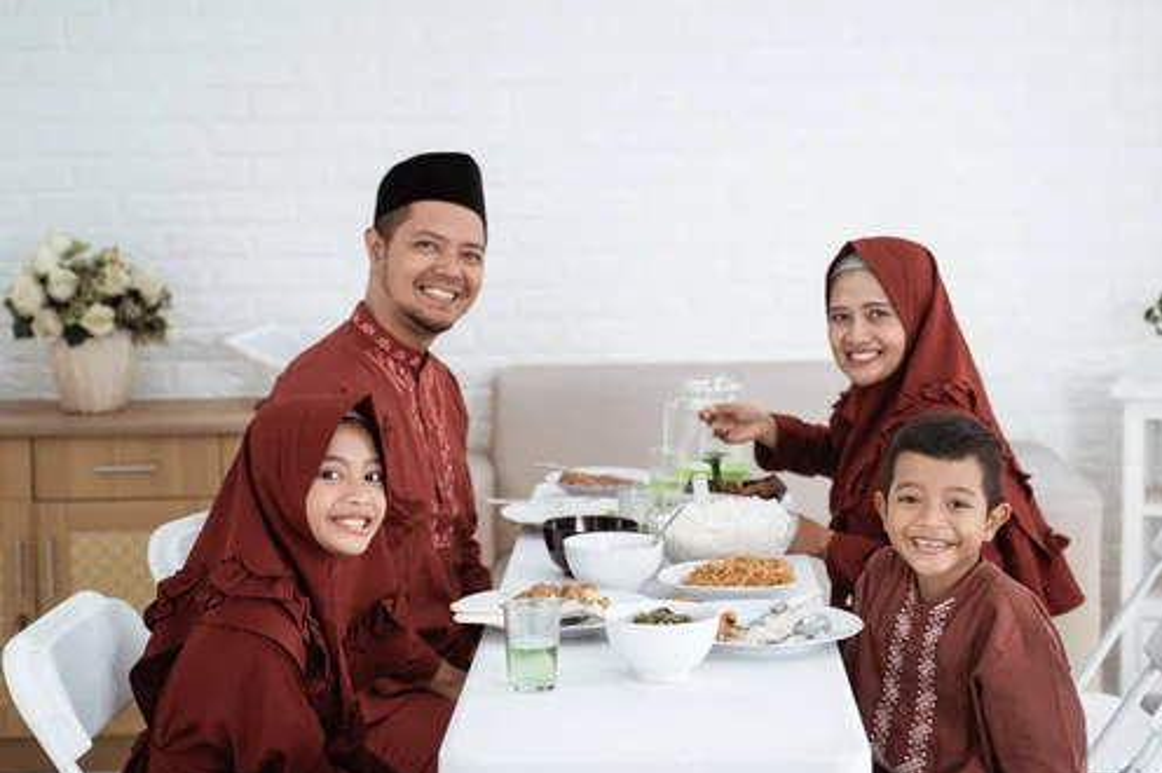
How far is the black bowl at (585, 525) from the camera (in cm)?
272.1
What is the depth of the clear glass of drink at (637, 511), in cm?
290.4
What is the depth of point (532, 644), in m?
2.041
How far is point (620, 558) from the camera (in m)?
2.541
